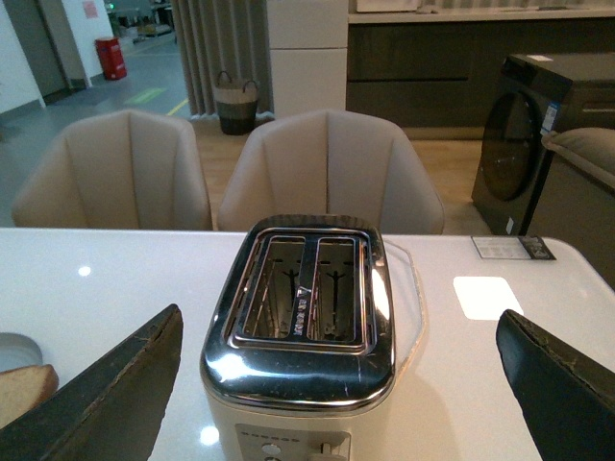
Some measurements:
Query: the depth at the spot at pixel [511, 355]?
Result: approximately 9.3 cm
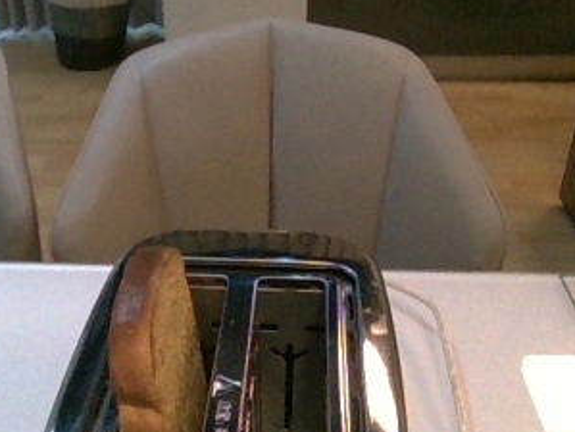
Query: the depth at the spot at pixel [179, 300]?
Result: approximately 36.2 cm
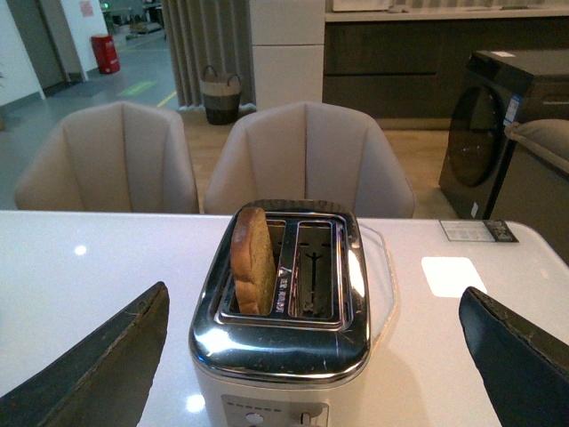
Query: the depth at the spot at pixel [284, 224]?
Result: approximately 41.7 cm
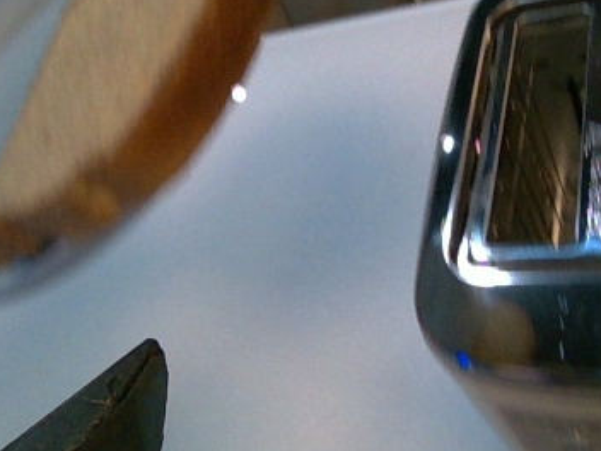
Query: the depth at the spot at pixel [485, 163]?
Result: approximately 28.6 cm
